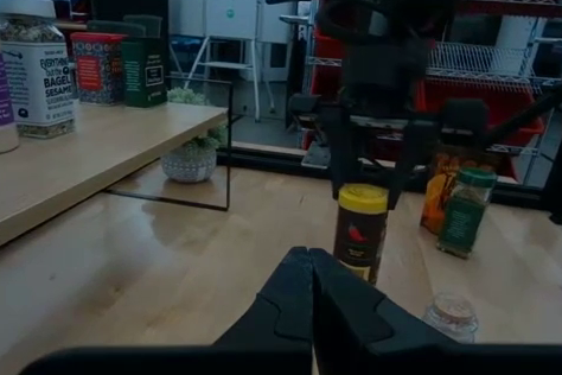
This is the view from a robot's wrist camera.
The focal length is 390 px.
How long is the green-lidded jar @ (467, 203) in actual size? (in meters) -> 0.110 m.
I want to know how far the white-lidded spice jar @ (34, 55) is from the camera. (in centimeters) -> 29.0 cm.
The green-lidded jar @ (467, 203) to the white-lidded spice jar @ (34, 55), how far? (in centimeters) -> 46.5 cm.
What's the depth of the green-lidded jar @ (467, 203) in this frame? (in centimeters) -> 46.3 cm.
